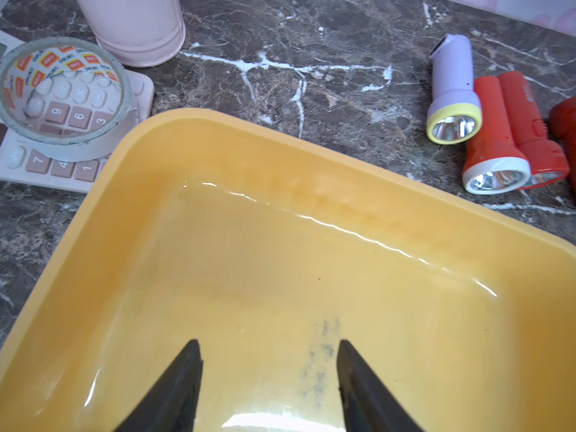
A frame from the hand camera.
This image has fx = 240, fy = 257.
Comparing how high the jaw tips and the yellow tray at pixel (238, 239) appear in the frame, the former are lower.
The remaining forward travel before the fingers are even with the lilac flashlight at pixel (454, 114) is 0.192m.
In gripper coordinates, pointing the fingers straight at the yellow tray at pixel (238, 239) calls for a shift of 0.027m to the left and 0.026m down.
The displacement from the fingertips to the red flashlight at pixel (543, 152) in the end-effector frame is 0.267m to the right, 0.033m up and 0.172m forward.
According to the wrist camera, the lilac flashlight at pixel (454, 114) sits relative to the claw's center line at 0.063m up.
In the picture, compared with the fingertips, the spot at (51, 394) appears lower.
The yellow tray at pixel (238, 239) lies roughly 0.123m from the fingertips.
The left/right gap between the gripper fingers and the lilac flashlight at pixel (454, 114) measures 0.184m to the right.
